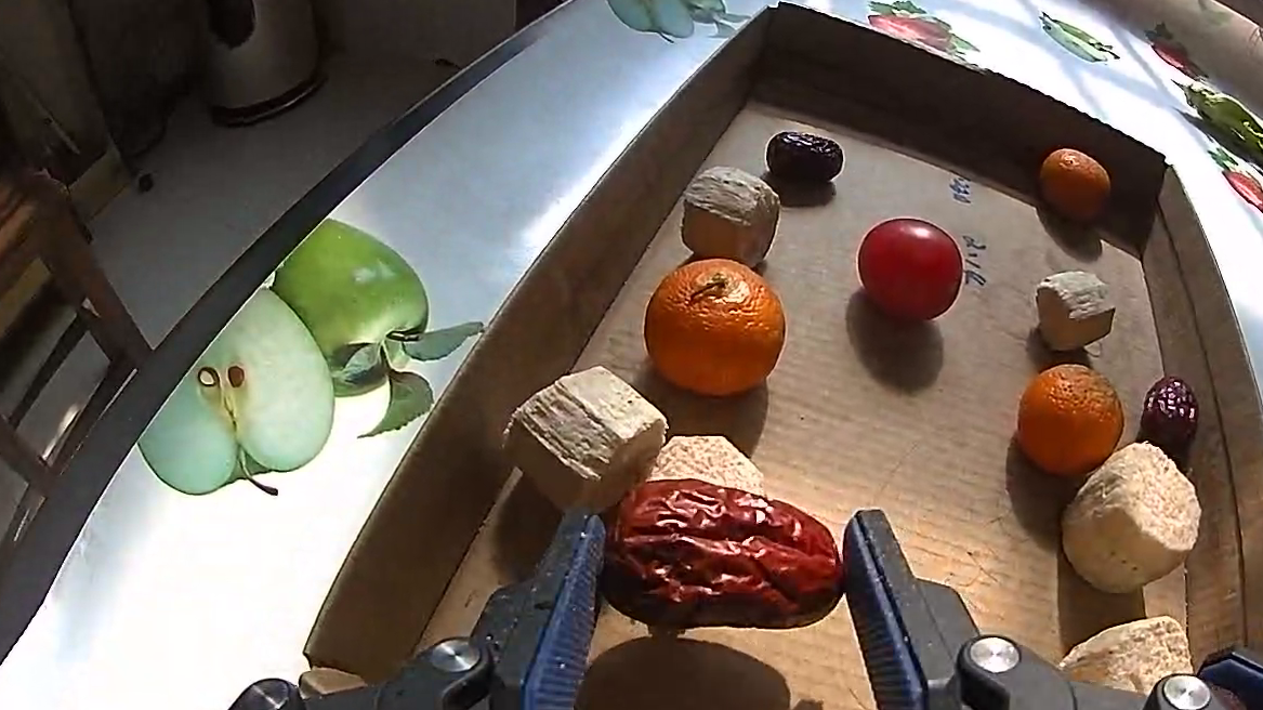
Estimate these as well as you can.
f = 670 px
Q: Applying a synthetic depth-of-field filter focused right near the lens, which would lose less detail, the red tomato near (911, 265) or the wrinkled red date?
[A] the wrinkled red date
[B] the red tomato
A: [A]
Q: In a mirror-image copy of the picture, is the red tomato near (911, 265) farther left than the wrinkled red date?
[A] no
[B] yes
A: [B]
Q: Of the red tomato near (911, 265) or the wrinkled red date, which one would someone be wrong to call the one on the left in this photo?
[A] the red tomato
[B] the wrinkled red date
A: [A]
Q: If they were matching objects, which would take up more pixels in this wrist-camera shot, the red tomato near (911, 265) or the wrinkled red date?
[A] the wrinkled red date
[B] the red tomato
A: [A]
